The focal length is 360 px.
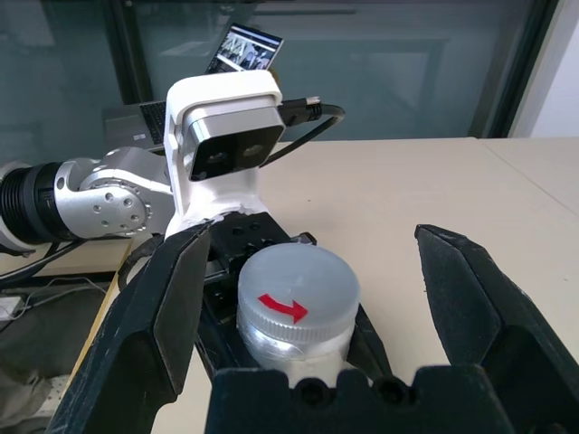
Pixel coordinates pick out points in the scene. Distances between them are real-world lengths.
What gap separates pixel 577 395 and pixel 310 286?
81 mm

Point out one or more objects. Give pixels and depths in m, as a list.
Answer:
- cap (297, 293): 0.127 m

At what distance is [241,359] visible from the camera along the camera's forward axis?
0.135m

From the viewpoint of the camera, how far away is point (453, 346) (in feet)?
0.302

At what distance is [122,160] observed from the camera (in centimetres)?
23.0

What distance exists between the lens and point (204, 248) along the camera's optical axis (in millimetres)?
115

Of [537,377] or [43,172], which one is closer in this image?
[537,377]

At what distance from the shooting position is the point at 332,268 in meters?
0.138

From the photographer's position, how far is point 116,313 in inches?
3.10

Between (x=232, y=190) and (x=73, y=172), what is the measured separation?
4.47 inches

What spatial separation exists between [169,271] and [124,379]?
0.027 meters

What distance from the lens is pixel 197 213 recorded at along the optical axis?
0.637ft

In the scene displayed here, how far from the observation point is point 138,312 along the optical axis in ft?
0.256

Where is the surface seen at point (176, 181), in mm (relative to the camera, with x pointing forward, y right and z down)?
(180, -54, -18)

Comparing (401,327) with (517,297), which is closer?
(517,297)

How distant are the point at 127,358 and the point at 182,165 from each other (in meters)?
0.117

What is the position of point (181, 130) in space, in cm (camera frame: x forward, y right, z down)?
(15.5, -4.5, -3.8)
